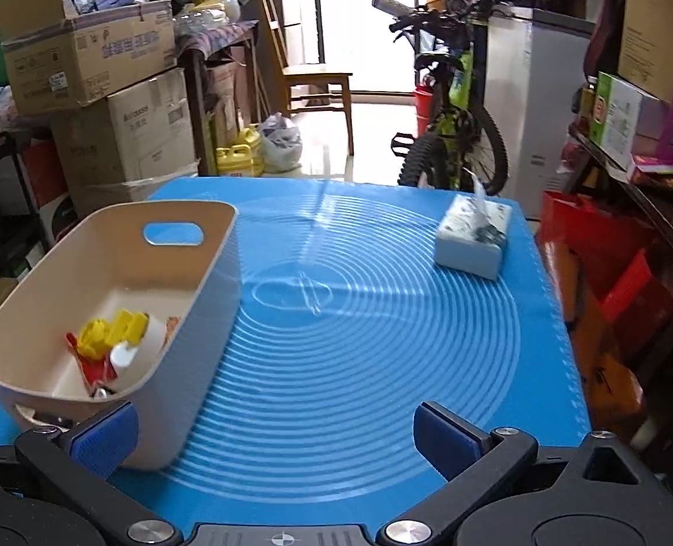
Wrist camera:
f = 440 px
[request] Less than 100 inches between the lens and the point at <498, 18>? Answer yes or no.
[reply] yes
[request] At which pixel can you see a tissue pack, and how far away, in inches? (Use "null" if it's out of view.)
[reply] <470, 236>, 20.9 inches
